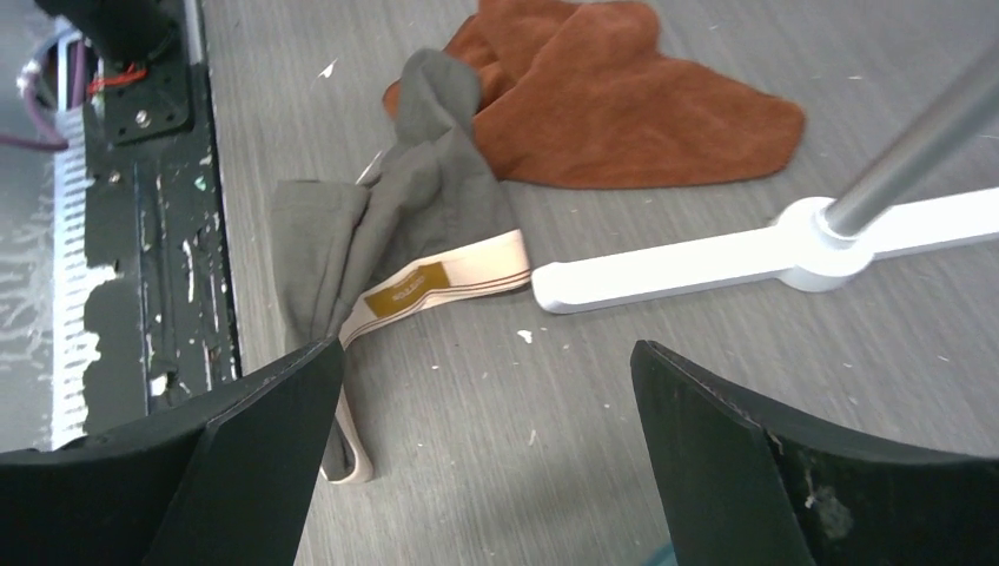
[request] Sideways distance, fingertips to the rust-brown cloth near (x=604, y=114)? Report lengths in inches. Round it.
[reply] About 3 inches to the right, I think.
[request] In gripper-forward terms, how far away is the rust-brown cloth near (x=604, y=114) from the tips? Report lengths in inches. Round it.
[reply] Something like 9 inches.
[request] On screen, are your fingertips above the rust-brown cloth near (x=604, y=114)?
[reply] No.
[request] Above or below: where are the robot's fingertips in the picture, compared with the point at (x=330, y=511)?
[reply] The robot's fingertips appear above the point at (x=330, y=511) in the picture.
